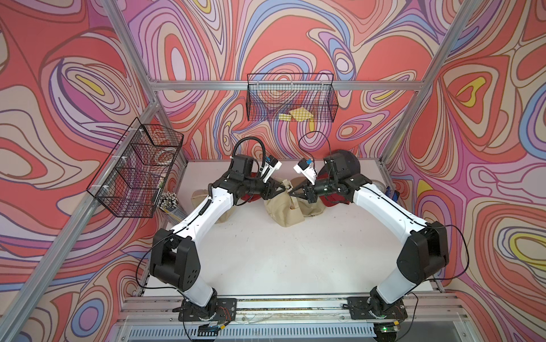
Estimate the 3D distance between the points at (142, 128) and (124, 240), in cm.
43.6
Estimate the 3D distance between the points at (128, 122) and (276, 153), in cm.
72.4
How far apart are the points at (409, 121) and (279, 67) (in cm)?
69.3
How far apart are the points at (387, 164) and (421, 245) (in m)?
0.92
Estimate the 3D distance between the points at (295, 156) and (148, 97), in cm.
79.8
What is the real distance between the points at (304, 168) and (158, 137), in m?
0.73
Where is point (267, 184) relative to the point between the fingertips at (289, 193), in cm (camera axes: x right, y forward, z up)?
-8.0, -6.7, 3.6
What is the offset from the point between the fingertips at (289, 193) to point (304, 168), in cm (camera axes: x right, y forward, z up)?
4.6, -7.0, 8.9
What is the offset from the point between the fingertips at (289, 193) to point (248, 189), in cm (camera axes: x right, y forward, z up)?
-14.1, -8.0, 2.0
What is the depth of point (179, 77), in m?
0.90
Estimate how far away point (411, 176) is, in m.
1.02
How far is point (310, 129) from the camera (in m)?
1.12
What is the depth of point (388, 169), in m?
1.23
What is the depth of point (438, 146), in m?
0.85
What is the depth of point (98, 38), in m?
0.67
